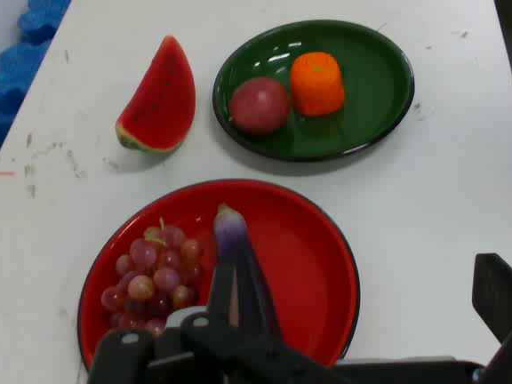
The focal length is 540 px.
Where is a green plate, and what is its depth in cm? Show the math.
Location: (375, 67)
Endpoints: (213, 90), (413, 90)
Size in the image = 413 − 213 = 200 px
Real size ≈ 22.1 cm
Distance from the camera = focal length × real size ÷ size in the image = 540 × 22.1 ÷ 200 = 59.7 cm
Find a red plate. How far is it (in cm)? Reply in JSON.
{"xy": [304, 253], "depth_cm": 50.3}
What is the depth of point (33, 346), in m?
0.496
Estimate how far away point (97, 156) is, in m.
0.624
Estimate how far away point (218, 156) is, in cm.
60.1
